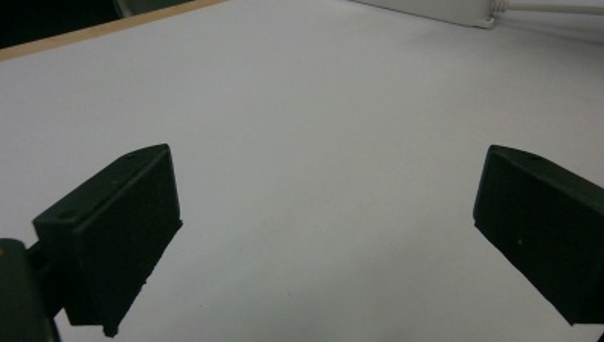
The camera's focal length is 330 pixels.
Would you say the spot at <122, 339> or the spot at <351, 45> is farther from the camera?
[1] the spot at <351, 45>
[2] the spot at <122, 339>
1
distance from the spot at <383, 293> to the spot at <504, 78>?
[1] 0.35 meters
[2] 0.49 meters
[3] 0.69 meters
[4] 0.25 meters
4
Of the two, the spot at <429, 333> and the spot at <504, 78>, which is closest to the camera?
[1] the spot at <429, 333>
[2] the spot at <504, 78>
1
